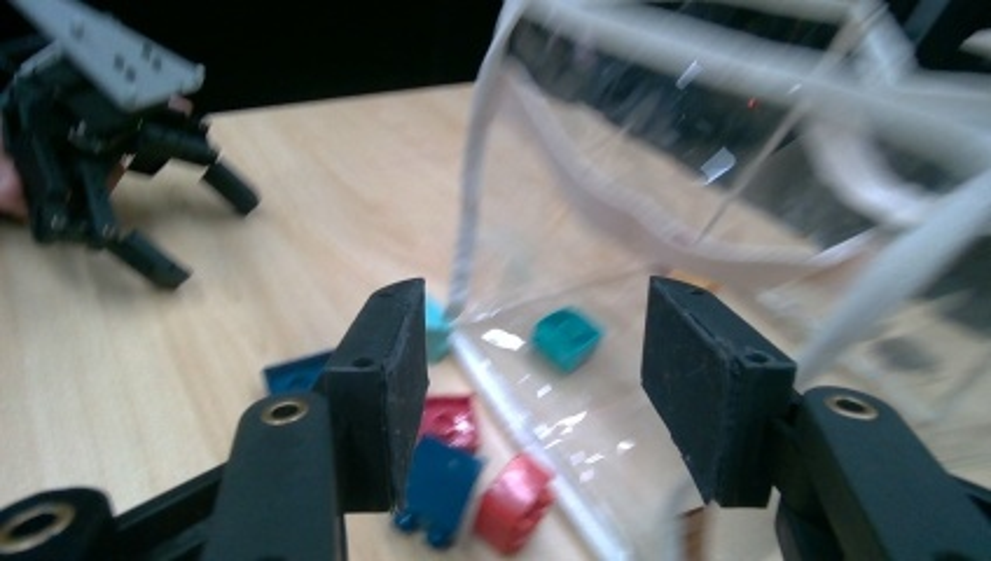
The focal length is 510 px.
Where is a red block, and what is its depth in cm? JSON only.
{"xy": [517, 499], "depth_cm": 21.5}
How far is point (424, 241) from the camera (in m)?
0.394
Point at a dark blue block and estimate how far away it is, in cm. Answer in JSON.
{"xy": [445, 468], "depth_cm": 22.0}
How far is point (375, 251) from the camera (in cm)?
37.7
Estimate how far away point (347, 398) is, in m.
0.069
